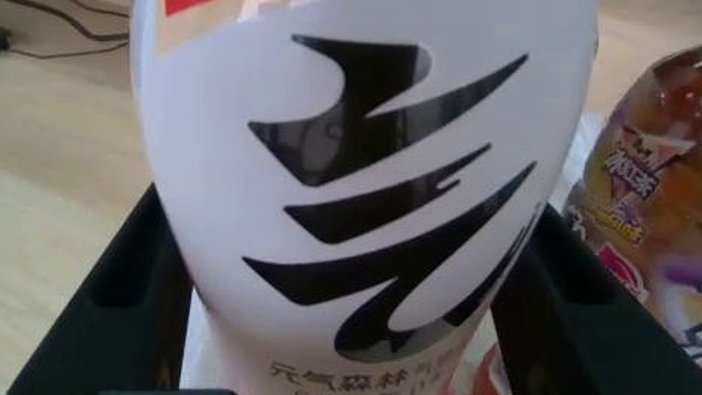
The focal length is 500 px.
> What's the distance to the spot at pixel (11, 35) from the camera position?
approximately 45.4 cm
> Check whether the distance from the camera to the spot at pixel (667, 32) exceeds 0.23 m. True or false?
true
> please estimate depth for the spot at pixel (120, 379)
approximately 6.6 cm
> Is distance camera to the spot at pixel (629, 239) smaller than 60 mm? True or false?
false
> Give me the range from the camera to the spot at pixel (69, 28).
approximately 47.4 cm
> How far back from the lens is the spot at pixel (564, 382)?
approximately 8.1 cm
